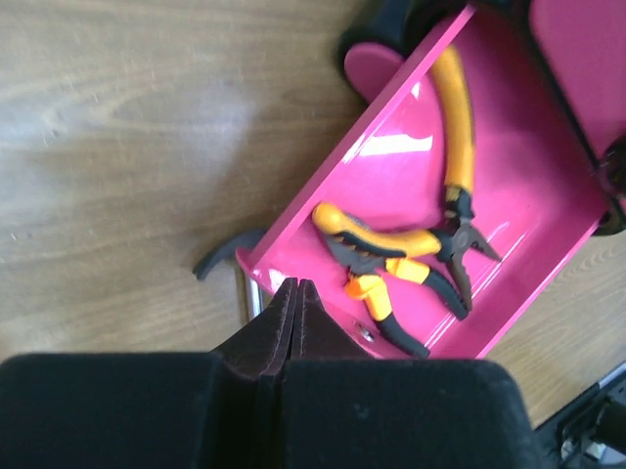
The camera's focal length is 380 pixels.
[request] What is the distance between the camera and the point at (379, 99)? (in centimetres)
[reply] 17.6 cm
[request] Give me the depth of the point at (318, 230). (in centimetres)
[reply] 20.1 cm
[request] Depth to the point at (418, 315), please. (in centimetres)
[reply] 25.1 cm
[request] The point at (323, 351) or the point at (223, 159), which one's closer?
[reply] the point at (323, 351)
